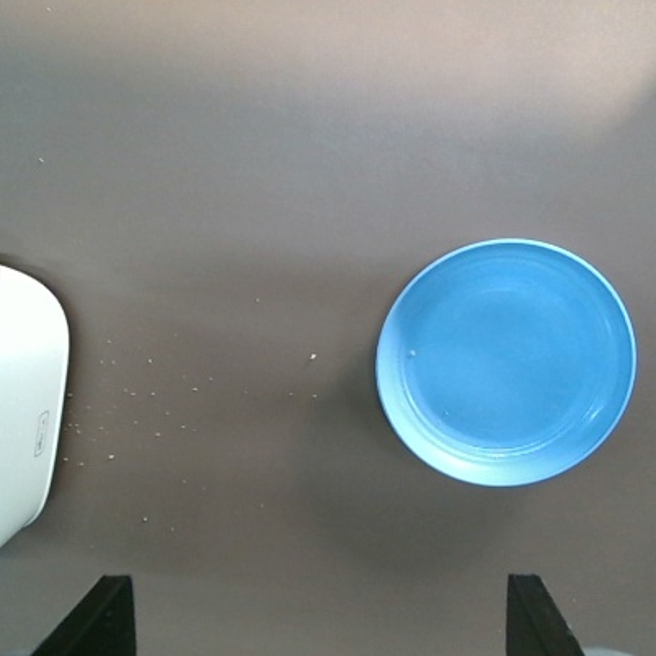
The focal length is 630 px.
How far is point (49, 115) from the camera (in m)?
0.477
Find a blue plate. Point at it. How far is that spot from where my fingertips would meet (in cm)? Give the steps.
Where the fingertips would meet: at (322, 588), depth ~ 16.4 cm
Blue plate: at (508, 351), depth ~ 50.4 cm
Forward = object depth - fingertip depth = 50.4 - 16.4 = 34.0 cm
Right of the fingertips ~ 12.6 cm
Down from the fingertips ~ -6.1 cm
Distance = sqrt(forward**2 + right**2 + down**2) = sqrt(34.0**2 + 12.6**2 + (-6.1)**2) = 36.8 cm
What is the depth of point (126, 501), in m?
0.555
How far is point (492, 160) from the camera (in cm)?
47.5
